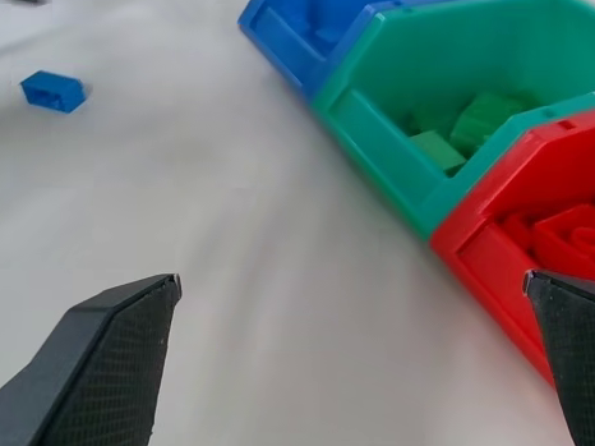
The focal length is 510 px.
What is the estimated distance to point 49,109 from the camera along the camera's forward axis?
33.3cm

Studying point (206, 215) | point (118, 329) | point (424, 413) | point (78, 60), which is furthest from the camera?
point (78, 60)

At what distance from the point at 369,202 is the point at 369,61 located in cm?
7.6

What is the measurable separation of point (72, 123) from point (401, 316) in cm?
23.5

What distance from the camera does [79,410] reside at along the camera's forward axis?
61 mm

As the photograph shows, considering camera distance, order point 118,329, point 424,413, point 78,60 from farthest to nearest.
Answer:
point 78,60, point 424,413, point 118,329

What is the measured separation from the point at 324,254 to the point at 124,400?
0.605 ft

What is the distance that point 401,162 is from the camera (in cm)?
24.1

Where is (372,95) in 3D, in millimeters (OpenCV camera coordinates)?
(43, -73, 290)

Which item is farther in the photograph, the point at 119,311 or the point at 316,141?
the point at 316,141

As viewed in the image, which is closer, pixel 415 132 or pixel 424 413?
pixel 424 413

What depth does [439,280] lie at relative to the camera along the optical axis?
24.2 cm

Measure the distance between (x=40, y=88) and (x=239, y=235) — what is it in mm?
169

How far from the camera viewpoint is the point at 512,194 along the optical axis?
204mm

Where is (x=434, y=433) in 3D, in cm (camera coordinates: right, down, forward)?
(5.4, 8.2, 19.0)

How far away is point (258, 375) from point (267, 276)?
0.051 metres

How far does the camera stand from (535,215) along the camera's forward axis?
0.220m

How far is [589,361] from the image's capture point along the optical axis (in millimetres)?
75

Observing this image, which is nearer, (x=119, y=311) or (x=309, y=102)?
(x=119, y=311)

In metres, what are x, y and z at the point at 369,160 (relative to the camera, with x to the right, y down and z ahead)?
(0.037, -0.032, 0.255)

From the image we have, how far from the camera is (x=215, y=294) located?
236 mm

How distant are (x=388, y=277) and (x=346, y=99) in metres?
0.101

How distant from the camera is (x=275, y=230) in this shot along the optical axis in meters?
0.264
